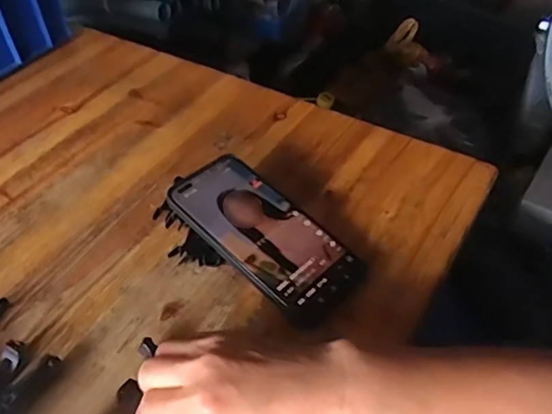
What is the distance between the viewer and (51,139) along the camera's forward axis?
1.854 ft

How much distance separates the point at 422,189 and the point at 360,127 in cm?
10.8

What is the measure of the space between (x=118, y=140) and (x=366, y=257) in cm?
30.0

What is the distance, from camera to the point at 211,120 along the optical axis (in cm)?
58.3

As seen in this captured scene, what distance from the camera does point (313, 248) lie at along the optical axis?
0.42 meters

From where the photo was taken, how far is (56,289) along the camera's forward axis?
426 mm

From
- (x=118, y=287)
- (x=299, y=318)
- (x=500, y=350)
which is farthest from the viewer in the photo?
(x=118, y=287)

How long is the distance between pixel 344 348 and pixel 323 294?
0.278 ft

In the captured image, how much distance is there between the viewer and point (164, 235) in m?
0.46

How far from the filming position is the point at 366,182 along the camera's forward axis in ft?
1.64

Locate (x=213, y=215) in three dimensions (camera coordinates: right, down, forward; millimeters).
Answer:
(-51, 7, 428)

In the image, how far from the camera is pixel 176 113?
593 millimetres

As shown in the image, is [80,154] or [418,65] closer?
[80,154]

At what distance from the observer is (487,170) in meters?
0.51

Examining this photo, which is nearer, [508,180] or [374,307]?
[374,307]

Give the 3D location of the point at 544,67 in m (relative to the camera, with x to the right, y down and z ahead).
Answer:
(0.417, -0.217, 0.817)

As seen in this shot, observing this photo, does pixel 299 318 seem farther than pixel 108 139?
No

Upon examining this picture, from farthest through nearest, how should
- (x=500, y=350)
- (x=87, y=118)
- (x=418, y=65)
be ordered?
1. (x=418, y=65)
2. (x=87, y=118)
3. (x=500, y=350)

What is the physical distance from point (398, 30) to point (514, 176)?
0.61m

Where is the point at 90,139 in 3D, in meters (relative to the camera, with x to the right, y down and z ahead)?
(-0.199, -0.072, 0.565)

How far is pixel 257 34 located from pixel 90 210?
90.7 centimetres

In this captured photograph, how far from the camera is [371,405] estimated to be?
29.9 cm
